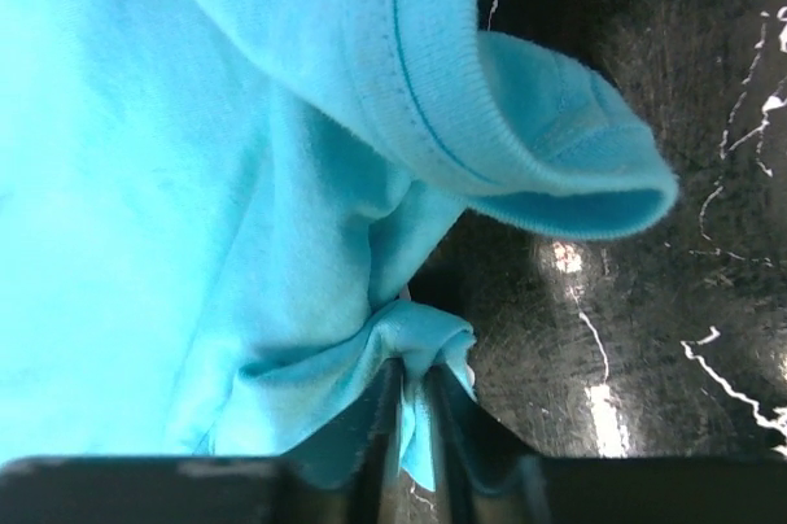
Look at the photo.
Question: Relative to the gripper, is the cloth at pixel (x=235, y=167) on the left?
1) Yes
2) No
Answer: 1

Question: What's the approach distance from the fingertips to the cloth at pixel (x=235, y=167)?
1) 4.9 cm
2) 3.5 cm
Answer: 2

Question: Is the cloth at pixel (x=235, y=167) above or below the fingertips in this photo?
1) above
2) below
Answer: 1

